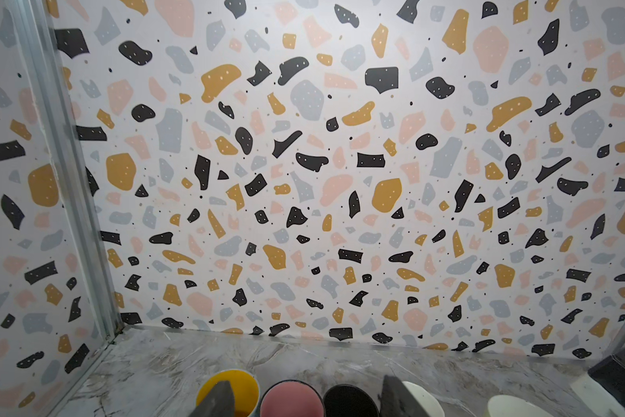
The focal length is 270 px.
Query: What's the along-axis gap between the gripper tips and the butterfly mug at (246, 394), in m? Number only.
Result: 0.20
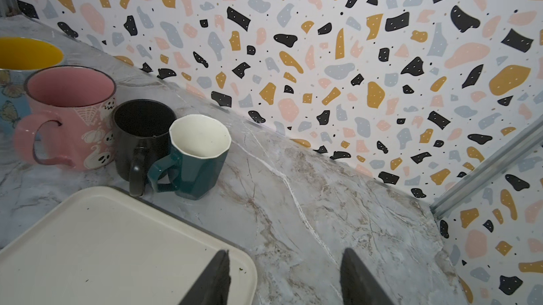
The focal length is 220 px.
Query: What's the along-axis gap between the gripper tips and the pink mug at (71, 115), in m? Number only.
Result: 0.19
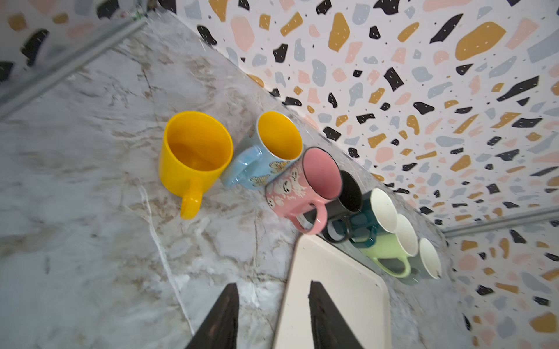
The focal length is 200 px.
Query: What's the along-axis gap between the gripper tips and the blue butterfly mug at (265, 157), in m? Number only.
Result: 0.20
